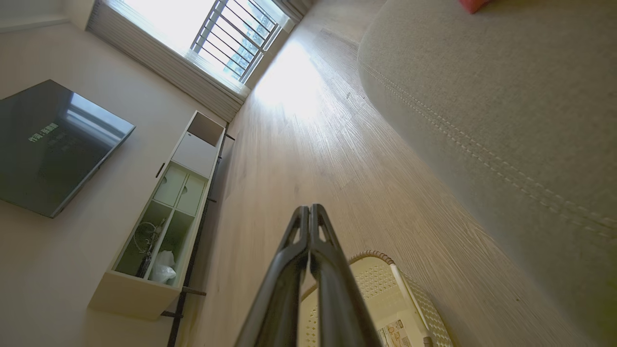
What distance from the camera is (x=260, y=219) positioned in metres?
1.25

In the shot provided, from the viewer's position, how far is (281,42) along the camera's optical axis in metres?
3.27

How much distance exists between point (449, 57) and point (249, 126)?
243.2 cm

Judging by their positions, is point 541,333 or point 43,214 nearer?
point 541,333

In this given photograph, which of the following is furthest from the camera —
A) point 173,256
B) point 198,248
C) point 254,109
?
point 254,109

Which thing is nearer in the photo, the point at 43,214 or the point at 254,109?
the point at 43,214

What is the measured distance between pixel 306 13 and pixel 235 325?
10.891 ft

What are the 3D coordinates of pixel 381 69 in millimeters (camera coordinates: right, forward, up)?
(105, 338, 148)

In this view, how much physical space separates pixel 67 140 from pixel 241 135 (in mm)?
1418

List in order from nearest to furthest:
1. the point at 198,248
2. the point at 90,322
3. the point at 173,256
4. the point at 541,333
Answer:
the point at 541,333, the point at 90,322, the point at 173,256, the point at 198,248

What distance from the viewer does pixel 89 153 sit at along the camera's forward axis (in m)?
1.70

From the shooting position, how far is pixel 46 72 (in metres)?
2.03

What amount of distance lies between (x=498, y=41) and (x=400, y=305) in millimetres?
480

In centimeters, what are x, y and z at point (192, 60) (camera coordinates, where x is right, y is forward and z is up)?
(-151.6, 311.4, 148.6)

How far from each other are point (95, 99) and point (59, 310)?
1911mm

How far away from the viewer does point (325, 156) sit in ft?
3.36

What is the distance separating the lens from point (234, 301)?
1.06 meters

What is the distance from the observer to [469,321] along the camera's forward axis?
0.39 m

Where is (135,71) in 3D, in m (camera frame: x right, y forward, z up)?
(-2.135, 2.916, 1.268)

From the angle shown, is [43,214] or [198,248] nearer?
[43,214]

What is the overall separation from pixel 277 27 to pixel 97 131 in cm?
246.0

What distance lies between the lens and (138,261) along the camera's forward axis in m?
1.36

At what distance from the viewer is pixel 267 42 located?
10.796 ft
